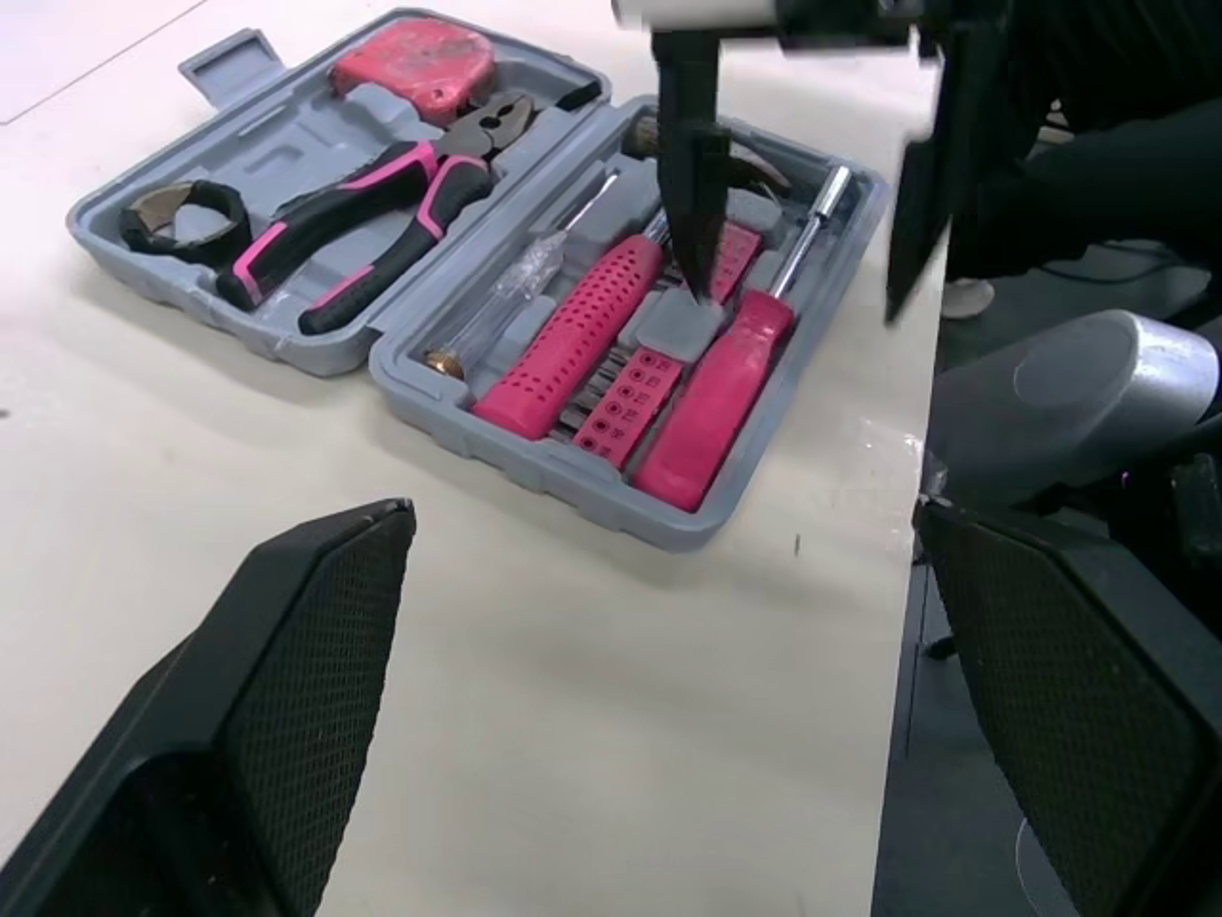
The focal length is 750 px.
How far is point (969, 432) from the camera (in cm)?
40.8
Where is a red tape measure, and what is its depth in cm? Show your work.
Position in the image: (422, 52)
Opposite edges: (356, 47), (485, 87)
Apparent size = sqrt((485 - 356)^2 + (87 - 47)^2) = 135 px
True size: about 6.1 cm
Distance from the camera = focal length * true size / apparent size = 750 * 6.1 / 135 = 33.9 cm
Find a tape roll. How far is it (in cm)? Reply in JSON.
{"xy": [182, 213], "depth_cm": 27.0}
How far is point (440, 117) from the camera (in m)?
0.32
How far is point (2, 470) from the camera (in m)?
0.21
